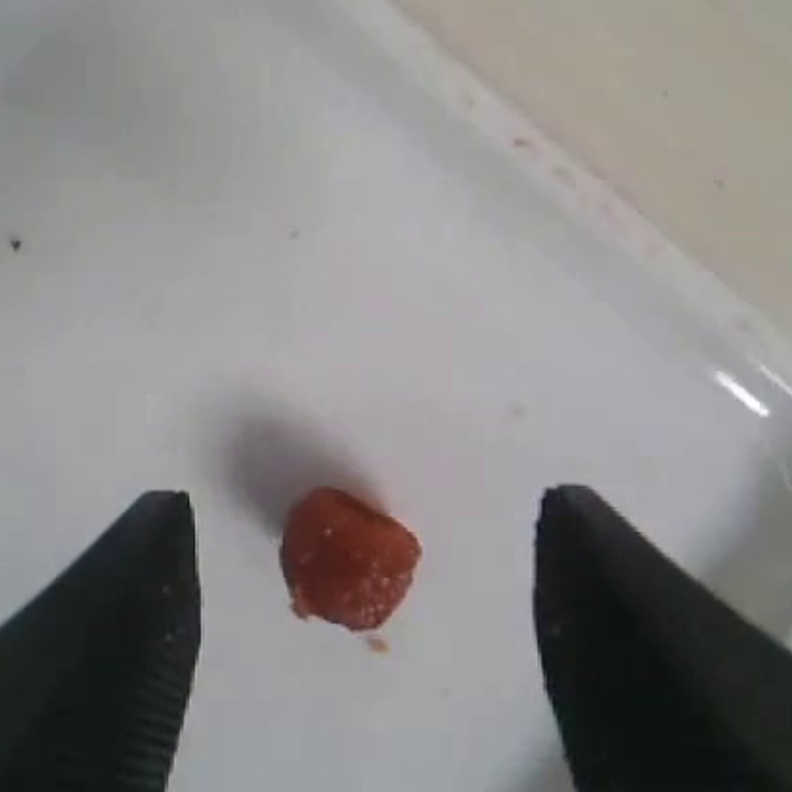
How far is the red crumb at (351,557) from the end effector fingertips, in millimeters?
Estimated at 41 mm.
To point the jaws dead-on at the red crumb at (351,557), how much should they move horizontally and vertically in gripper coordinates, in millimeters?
Shift 2 mm to the left and 24 mm down.
